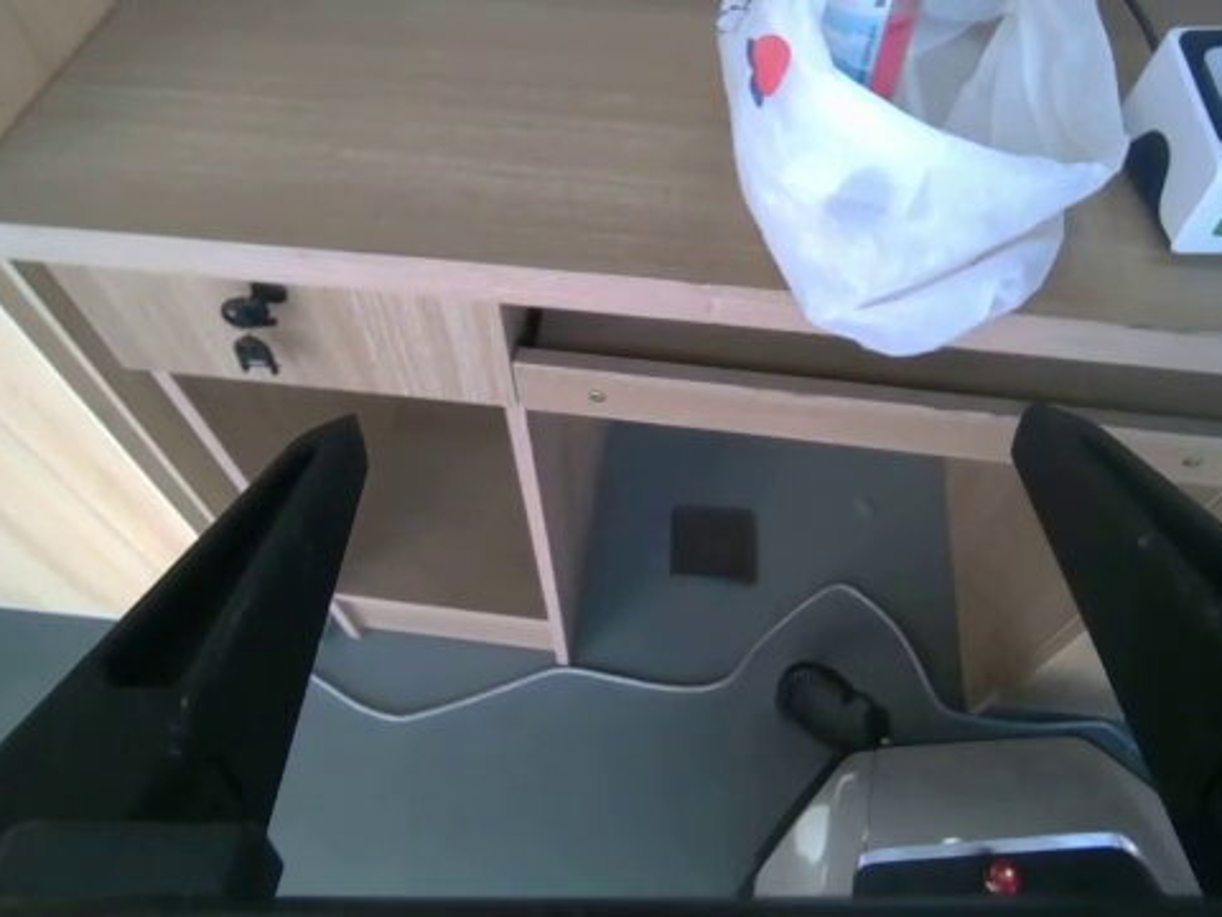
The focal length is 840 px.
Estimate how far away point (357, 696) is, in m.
0.95
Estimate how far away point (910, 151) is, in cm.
32.8
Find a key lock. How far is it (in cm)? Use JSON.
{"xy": [243, 309], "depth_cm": 47.9}
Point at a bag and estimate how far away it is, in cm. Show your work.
Pixel: (910, 192)
Opposite edges: (742, 178), (1108, 178)
Size in the image = 1108 - 742 = 366 px
Real size ≈ 15.8 cm
Depth = focal length · real size / size in the image = 840 · 15.8 / 366 = 36.3 cm
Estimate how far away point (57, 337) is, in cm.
52.6
